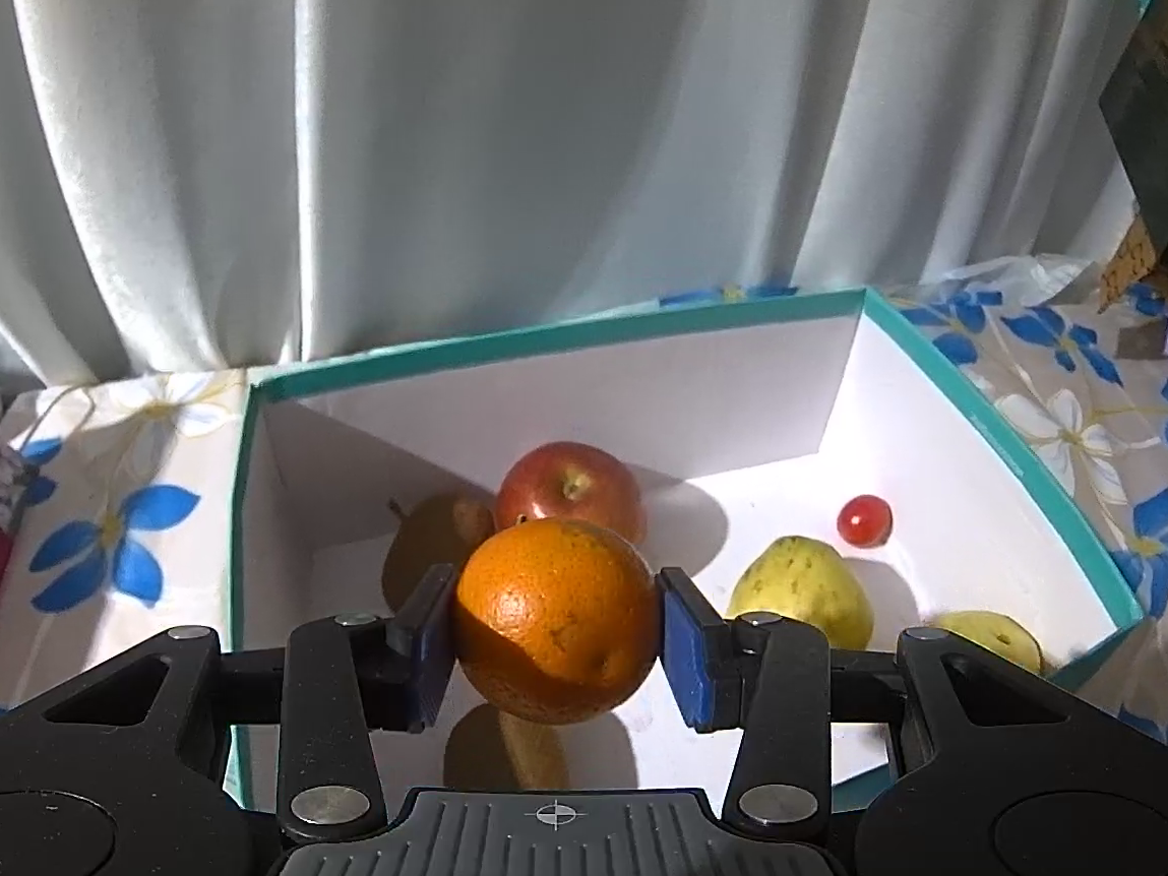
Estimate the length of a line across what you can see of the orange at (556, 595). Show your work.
Actual span ≈ 3.7 cm
Edges: (556, 518), (556, 724)
Span in the image = 724 - 518 = 206 px
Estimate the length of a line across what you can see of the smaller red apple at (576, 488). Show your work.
Actual span ≈ 5.8 cm
Edges: (504, 481), (640, 496)
Span in the image = √((640 - 504)² + (496 - 481)²) = 137 px
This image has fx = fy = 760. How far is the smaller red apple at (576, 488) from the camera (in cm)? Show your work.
Depth = focal length · actual span / span in the image = 760 · 5.8 / 137 = 32.2 cm
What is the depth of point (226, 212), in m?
0.39
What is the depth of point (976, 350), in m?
0.47
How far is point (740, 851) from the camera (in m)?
0.06
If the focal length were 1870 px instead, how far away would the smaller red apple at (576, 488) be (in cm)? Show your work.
Depth = focal length · actual span / span in the image = 1870 · 5.8 / 137 = 79.2 cm
